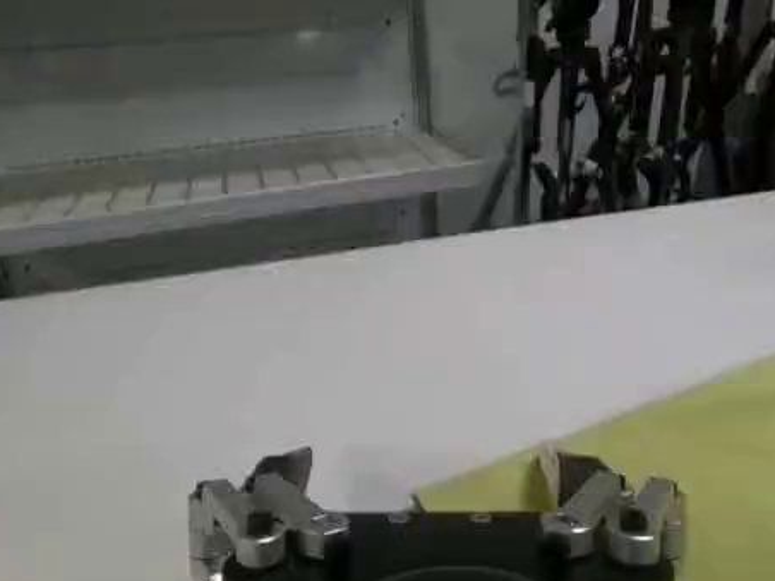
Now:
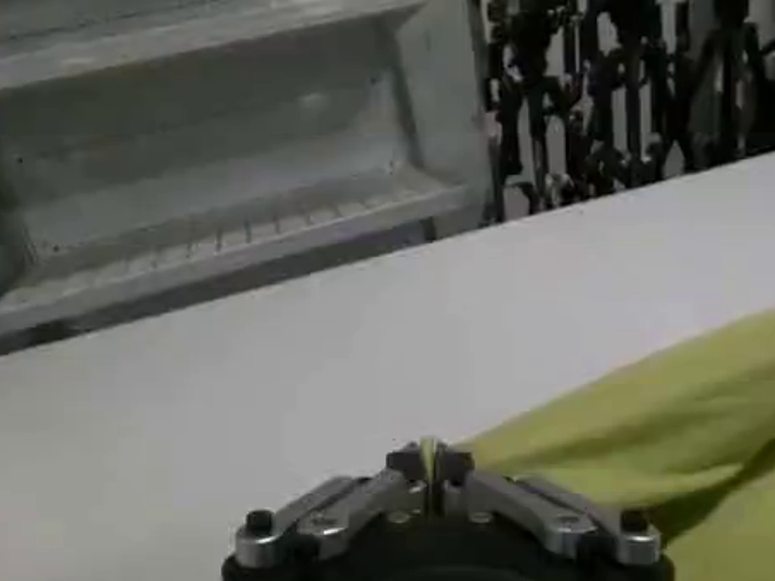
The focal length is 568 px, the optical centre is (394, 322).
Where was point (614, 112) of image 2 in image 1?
[654, 98]
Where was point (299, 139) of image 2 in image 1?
[295, 79]
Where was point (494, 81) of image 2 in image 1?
[525, 44]
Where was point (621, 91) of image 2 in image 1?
[662, 76]
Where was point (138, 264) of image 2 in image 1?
[88, 203]
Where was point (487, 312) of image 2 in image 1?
[555, 358]
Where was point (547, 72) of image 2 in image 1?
[589, 43]
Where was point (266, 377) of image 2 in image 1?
[232, 423]
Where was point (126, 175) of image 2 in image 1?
[86, 93]
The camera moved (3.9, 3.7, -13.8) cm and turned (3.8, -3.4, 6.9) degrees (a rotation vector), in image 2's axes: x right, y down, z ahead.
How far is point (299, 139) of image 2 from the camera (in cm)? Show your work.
Match in image 1: (295, 79)
Lens distortion: small
Without the rotation = (295, 79) rotated by (-3.8, 3.4, -6.9) degrees = (306, 135)
Shift in x = 306 - 299 = 7 px, too small to triangulate
Estimated depth: about 132.4 cm
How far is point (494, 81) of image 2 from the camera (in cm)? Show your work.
Match in image 1: (525, 44)
Lens distortion: small
Without the rotation = (525, 44) rotated by (-3.8, 3.4, -6.9) degrees = (525, 71)
Shift in x = 525 - 494 = 31 px
Pixels from centre = 525 - 394 = 131 px
Depth = (focal length * move right - pixels from centre * move ahead) / shift = (568 * 3.9 - 131 * (-13.8)) / 31 = (2215.2 - (-1807.8)) / 31 = 4023 / 31 = 129.8 cm
